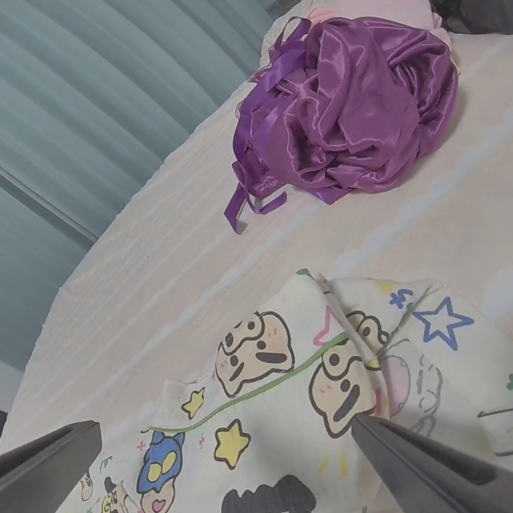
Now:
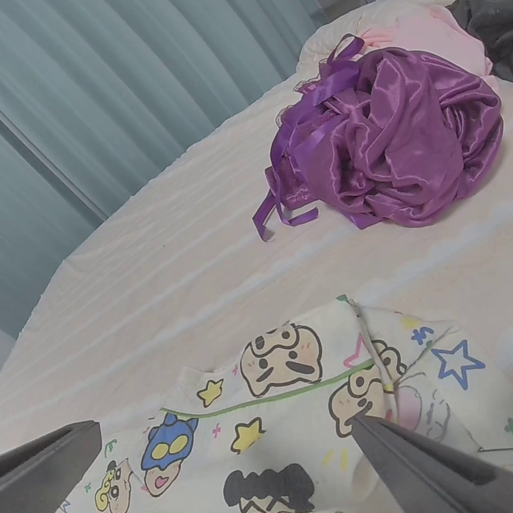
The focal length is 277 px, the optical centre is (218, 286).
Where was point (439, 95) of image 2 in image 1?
[387, 55]
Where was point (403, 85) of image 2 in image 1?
[346, 52]
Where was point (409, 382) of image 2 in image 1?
[393, 351]
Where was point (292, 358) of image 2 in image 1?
[261, 349]
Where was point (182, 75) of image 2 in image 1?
[150, 89]
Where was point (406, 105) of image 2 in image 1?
[353, 70]
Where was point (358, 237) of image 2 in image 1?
[327, 213]
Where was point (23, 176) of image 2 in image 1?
[9, 211]
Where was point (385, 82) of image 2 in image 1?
[329, 52]
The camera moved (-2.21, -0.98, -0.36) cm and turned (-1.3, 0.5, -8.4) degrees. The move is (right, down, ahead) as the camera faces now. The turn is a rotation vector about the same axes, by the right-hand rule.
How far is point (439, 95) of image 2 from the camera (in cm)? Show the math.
Same point in image 1: (387, 55)
Lens distortion: too large to triangulate
Estimated depth: about 15.4 cm
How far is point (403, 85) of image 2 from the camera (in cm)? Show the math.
Same point in image 1: (346, 52)
Lens distortion: too large to triangulate
Estimated depth: about 16.1 cm
